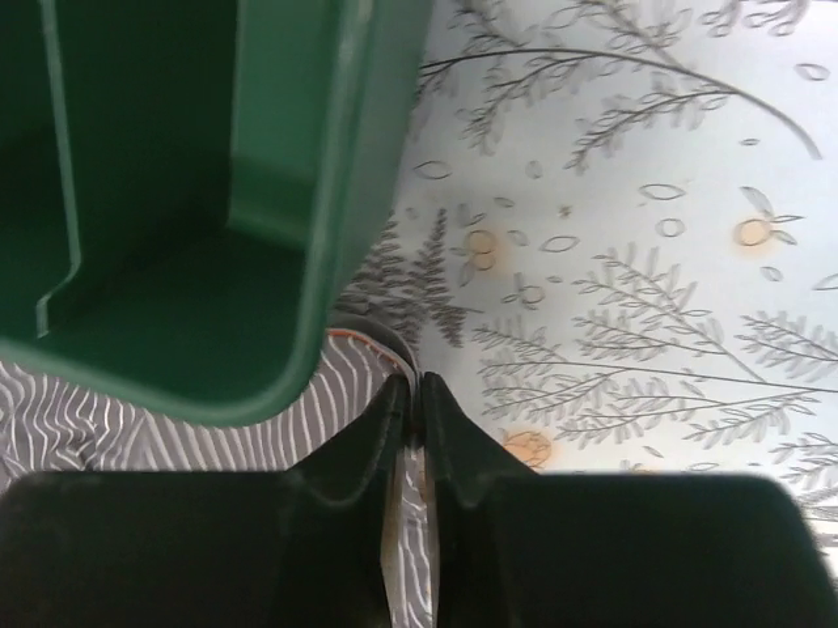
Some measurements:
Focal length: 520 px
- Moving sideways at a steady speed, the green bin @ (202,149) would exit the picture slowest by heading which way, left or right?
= right
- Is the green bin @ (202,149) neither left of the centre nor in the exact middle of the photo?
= no
